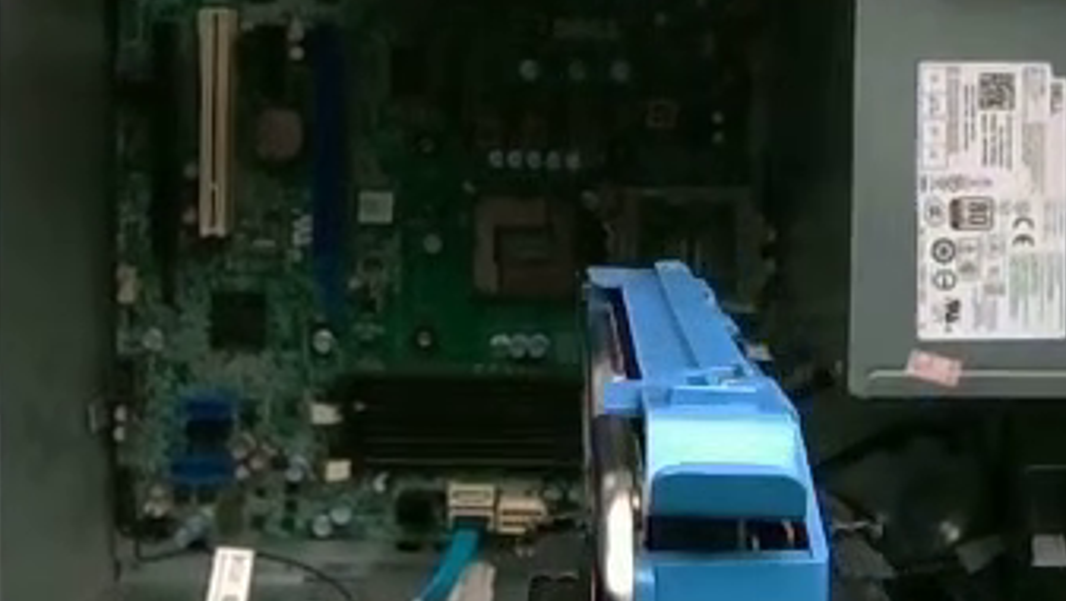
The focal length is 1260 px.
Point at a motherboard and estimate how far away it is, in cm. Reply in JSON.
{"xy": [390, 140], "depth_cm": 48.3}
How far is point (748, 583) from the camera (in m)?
0.135
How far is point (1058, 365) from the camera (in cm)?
35.0
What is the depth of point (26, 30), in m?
0.371
